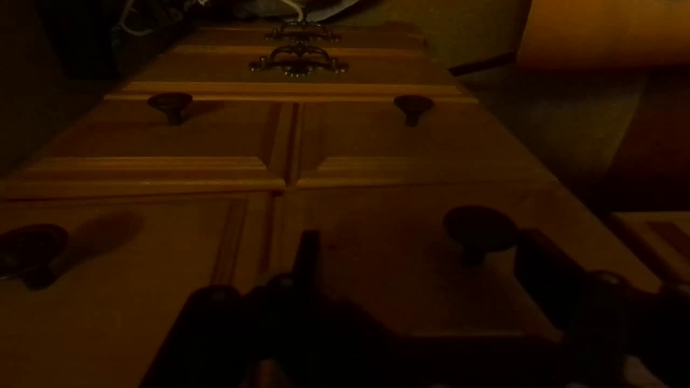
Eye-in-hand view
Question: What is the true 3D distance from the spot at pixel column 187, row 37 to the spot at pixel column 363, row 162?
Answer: 0.407 meters.

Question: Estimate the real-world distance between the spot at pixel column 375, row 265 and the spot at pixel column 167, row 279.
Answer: 0.091 meters.

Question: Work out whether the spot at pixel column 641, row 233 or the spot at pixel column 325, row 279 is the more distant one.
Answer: The spot at pixel column 641, row 233.

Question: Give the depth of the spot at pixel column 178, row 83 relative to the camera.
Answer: 0.379 meters.

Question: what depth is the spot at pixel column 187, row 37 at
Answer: 0.540 meters.

